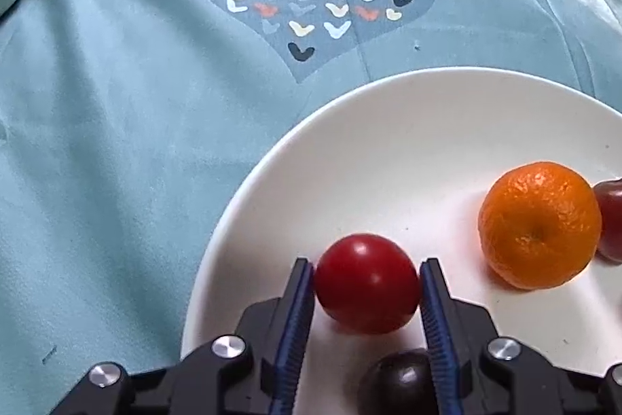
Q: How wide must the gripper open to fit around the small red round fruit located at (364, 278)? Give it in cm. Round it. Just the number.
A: 3
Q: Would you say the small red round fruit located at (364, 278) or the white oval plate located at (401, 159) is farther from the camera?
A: white oval plate
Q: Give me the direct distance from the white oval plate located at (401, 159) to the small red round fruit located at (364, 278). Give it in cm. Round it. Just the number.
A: 7
